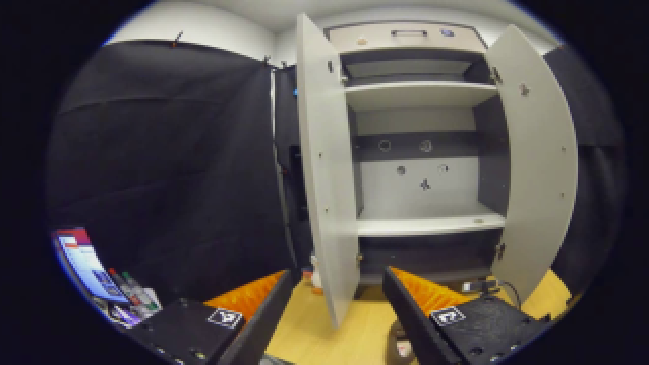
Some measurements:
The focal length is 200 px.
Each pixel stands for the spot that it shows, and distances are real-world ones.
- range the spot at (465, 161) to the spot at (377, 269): 57.1 cm
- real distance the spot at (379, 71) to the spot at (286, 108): 65.5 cm
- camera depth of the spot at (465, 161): 61.0 cm
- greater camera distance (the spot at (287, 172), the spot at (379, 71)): the spot at (287, 172)
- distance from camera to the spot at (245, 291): 10.5 cm
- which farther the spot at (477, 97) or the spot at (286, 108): the spot at (286, 108)
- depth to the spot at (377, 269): 56.8 cm
